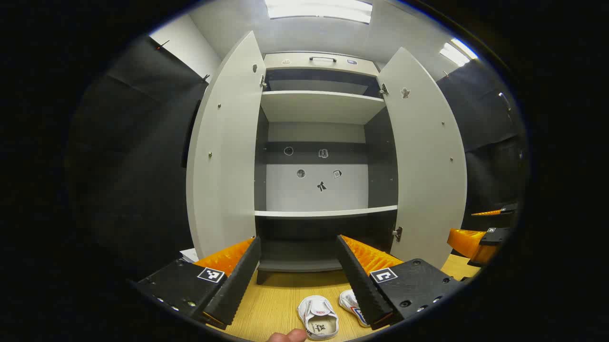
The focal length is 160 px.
Is the spot at pixel (273, 105) nearer to the point the photo was taken from than the spot at pixel (261, 84)? Answer yes or no.
no
Which object lies further away from the lens, the spot at pixel (381, 117) or the spot at pixel (298, 189)? Reply in plain English.
Farther: the spot at pixel (298, 189)
Could you work out the distance between the spot at pixel (261, 84) and the spot at pixel (326, 68), in centimeters? Reply in plain English.
Around 36 cm, point to point.
The spot at pixel (326, 68) is how far from the camera, in centimeters? Reply in plain English.
Roughly 60 cm.
Estimate depth: the spot at pixel (239, 183). [centimeters] Reply in plain English.
I'd estimate 38 cm.
dist the spot at pixel (381, 117) to the spot at pixel (239, 183), in centimeters? Reply in plain English.
About 67 cm, straight-line.
Where along the depth axis is the spot at pixel (219, 165), counting from the camera, in centimeters? Reply in plain English.
I'd say 27 cm.
What distance separates the spot at pixel (298, 189) from the spot at pixel (219, 165), in centimeters? Reply in plain English.
About 53 cm, straight-line.
